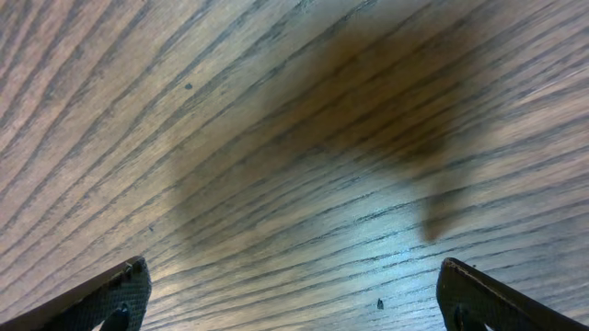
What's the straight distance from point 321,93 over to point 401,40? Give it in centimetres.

2.7 cm

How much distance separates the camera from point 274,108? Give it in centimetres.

9.8 cm

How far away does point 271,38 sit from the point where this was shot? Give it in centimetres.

9.0 cm

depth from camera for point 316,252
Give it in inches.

4.6 in

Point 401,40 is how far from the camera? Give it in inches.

3.3 in

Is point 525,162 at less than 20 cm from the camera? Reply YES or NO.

YES

